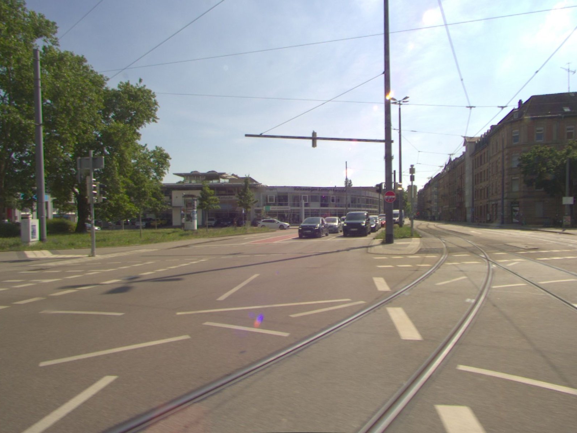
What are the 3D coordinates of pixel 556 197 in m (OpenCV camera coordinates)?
(39.36, -2.64, 50.68)

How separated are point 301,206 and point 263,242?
44648 millimetres

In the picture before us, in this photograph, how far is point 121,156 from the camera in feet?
124

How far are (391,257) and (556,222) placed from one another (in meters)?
41.5

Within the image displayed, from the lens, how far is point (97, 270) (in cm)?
1111

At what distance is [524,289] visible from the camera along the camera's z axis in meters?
7.23

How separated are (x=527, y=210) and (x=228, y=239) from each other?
155ft

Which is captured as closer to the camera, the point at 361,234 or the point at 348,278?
the point at 348,278

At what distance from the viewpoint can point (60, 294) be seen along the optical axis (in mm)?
7255

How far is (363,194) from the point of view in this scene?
79090mm

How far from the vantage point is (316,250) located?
636 inches

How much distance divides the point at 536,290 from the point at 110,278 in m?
9.94

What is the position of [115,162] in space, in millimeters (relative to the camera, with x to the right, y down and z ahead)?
(-16671, -4978, 34940)

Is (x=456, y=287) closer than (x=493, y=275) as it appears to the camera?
Yes

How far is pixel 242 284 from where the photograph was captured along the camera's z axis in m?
7.83

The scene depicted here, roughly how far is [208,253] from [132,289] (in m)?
8.74

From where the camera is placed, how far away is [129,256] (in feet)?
51.2

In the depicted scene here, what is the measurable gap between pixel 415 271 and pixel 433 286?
2.15 metres

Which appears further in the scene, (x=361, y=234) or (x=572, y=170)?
(x=572, y=170)

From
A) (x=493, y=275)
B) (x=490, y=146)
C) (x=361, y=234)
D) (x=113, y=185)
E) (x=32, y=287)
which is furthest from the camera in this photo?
(x=490, y=146)

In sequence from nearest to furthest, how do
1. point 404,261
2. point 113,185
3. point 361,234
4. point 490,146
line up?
point 404,261 < point 361,234 < point 113,185 < point 490,146

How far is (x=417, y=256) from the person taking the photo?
13311mm

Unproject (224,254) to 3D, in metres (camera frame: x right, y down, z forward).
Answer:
(-2.76, 1.60, 15.35)
